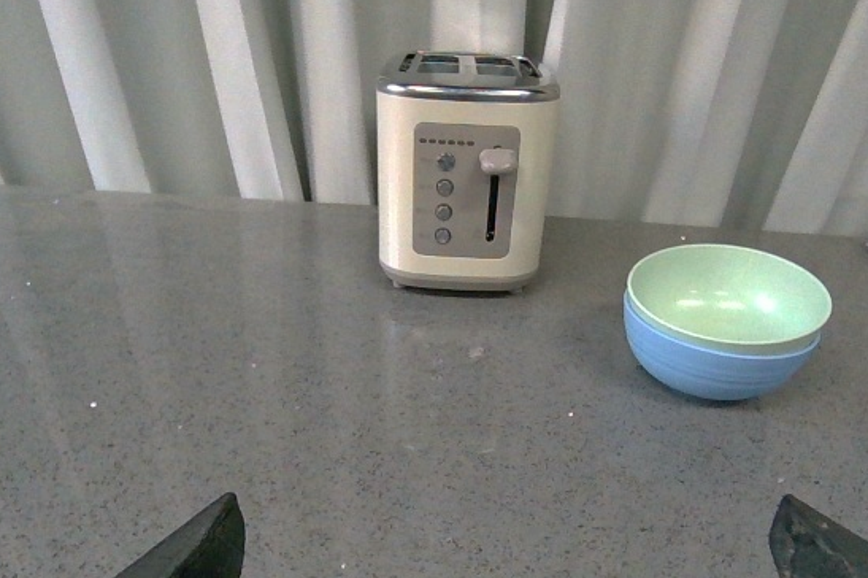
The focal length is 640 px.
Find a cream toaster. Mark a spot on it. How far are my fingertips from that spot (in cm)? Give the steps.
Where the fingertips would meet: at (497, 518), depth ≈ 10.2 cm
Cream toaster: at (462, 170), depth ≈ 50.7 cm
Forward = object depth - fingertip depth = 50.7 - 10.2 = 40.5 cm
Right of the fingertips ≈ 0.7 cm
Down from the fingertips ≈ -19.3 cm
Straight-line distance = √(forward² + right² + down²) = √(40.5² + 0.7² + (-19.3)²) = 44.9 cm
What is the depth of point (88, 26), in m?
0.704
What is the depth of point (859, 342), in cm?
53.7
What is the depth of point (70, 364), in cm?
46.9
